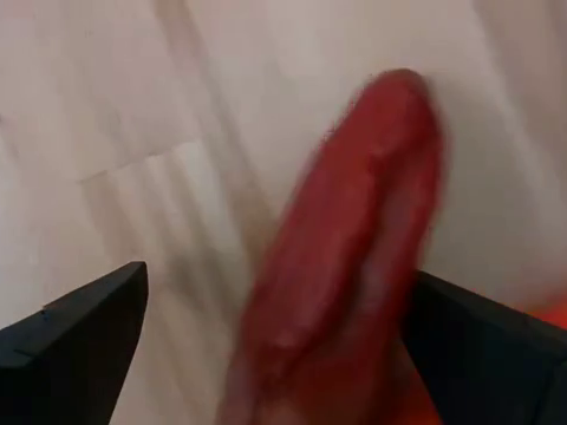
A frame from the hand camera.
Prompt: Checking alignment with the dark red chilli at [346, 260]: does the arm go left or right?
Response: Right.

